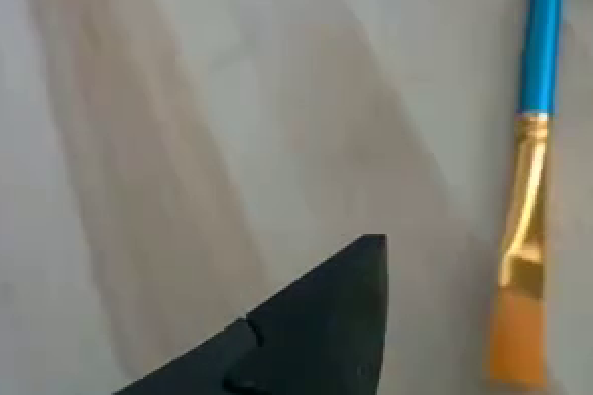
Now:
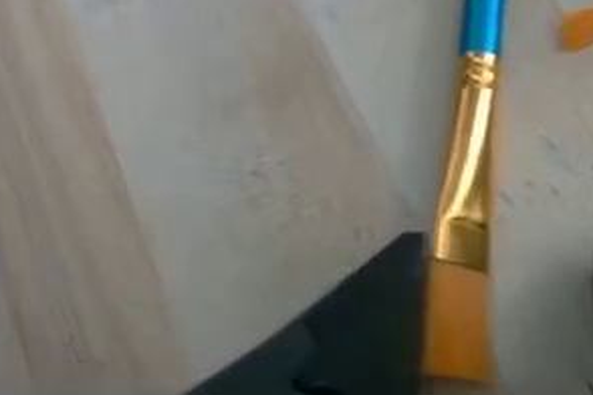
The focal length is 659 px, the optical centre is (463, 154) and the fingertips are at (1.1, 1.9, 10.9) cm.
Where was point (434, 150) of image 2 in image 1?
[498, 197]
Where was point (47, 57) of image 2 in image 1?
[175, 116]
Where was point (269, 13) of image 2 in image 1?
[357, 77]
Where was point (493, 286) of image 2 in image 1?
[546, 311]
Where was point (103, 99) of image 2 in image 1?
[223, 150]
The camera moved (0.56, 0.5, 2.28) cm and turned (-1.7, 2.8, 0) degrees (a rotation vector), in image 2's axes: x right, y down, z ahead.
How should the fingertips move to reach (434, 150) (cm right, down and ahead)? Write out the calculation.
In image 1: (498, 197)
Lens distortion: small
Corrected for the turn = (498, 197) rotated by (1.7, -2.8, 0) degrees = (466, 177)
Shift in x = 466 - 434 = 32 px
Pixels from centre = 466 - 463 = 3 px
Depth = (focal length × move right - pixels from centre × move ahead) / shift = (659 × 0.56 - 3 × 2.28) / 32 = (369.04 - 6.84) / 32 = 362.2 / 32 = 11.3 cm
Right of the camera = (x - centre x) × depth / focal length = (434 - 463) × 11.3 / 659 = -0.5 cm
Down from the camera = (y - centre y) × depth / focal length = (150 - 154) × 11.3 / 659 = -0.1 cm
Offset = (right, down, depth) - fingertips = (-0.5, -0.1, 11.3) - (1.1, 1.9, 10.9) = (-1.6, -2.0, 0.4) cm
Would closing now pinch that exact spot? maybe
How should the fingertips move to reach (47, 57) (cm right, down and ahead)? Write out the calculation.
In image 1: (175, 116)
Lens distortion: small
Corrected for the turn = (175, 116) rotated by (1.7, -2.8, 0) degrees = (135, 95)
Shift in x = 135 - 47 = 88 px
Pixels from centre = 135 - 463 = -328 px
Depth = (focal length × move right - pixels from centre × move ahead) / shift = (659 × 0.56 - (-328) × 2.28) / 88 = (369.04 - (-747.84)) / 88 = 1116.88 / 88 = 12.7 cm
Right of the camera = (x - centre x) × depth / focal length = (47 - 463) × 12.7 / 659 = -8.0 cm
Down from the camera = (y - centre y) × depth / focal length = (57 - 154) × 12.7 / 659 = -1.9 cm
Offset = (right, down, depth) - fingertips = (-8.0, -1.9, 12.7) - (1.1, 1.9, 10.9) = (-9.1, -3.8, 1.8) cm
Would closing now pinch that exact spot? no
